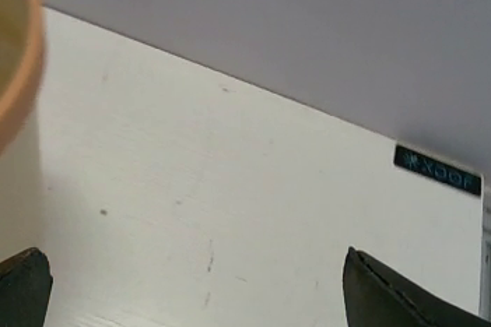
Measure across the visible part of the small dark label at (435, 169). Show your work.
Physical size ~ 11.0 cm
Edges: (394, 153), (480, 187)
Size in the image = sqrt((480 - 394)**2 + (187 - 153)**2) = 92 px
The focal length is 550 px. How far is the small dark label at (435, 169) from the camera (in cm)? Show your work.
Depth = focal length * physical size / size in the image = 550 * 11.0 / 92 = 65.8 cm
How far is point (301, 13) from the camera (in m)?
0.537
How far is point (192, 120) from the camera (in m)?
0.593
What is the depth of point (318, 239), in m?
0.557
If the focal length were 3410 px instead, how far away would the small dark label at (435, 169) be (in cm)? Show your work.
Depth = focal length * physical size / size in the image = 3410 * 11.0 / 92 = 407.7 cm
